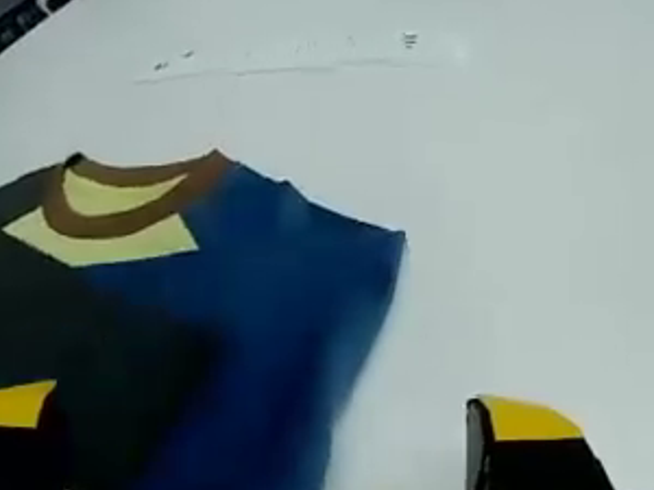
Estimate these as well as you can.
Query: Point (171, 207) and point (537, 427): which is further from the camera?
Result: Point (171, 207)
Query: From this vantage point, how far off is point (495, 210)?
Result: 20.9 cm
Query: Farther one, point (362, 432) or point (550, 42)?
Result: Point (550, 42)
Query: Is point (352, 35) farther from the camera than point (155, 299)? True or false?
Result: True
